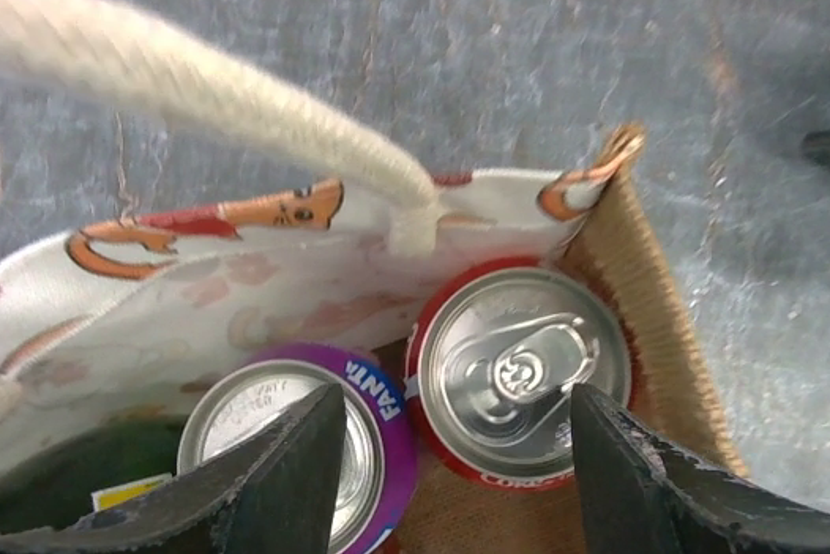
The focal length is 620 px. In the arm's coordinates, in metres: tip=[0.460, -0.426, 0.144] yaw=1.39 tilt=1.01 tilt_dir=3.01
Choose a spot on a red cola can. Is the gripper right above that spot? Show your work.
Red cola can: at (521, 370)
Where the gripper would land: (457, 392)
Offset right in the image ≈ 0.016 m
Offset up in the image ≈ 0.006 m
Image right, in the arm's axes = (cos(yaw), sin(yaw)) = (cos(1.39), sin(1.39)) = (0.180, 0.984)
Image up, in the arm's axes = (-sin(yaw), cos(yaw)) = (-0.984, 0.180)
Move = offset right × image right + offset up × image up = 0.016 × (0.180, 0.984) + 0.006 × (-0.984, 0.180) = (-0.003, 0.017) m
Goal = tip + move = (0.460, -0.426) + (-0.003, 0.017) = (0.457, -0.409) m
Length of the move = √((-0.003)² + 0.017²) = 0.017 m
Lined up (within 0.02 m)? 0.017 < 0.02, so yes
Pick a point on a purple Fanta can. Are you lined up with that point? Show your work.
Purple Fanta can: at (362, 469)
Where the gripper would land: (457, 392)
Offset right in the image ≈ -0.025 m
Offset up in the image ≈ -0.020 m
Image right, in the arm's axes = (cos(yaw), sin(yaw)) = (cos(1.39), sin(1.39)) = (0.180, 0.984)
Image up, in the arm's axes = (-sin(yaw), cos(yaw)) = (-0.984, 0.180)
Move = offset right × image right + offset up × image up = -0.025 × (0.180, 0.984) + (-0.020) × (-0.984, 0.180) = (0.015, -0.028) m
Goal = tip + move = (0.460, -0.426) + (0.015, -0.028) = (0.475, -0.454) m
Length of the move = √(0.015² + (-0.028)²) = 0.032 m
Lined up (within 0.02 m)? 0.032 ≥ 0.02, so no
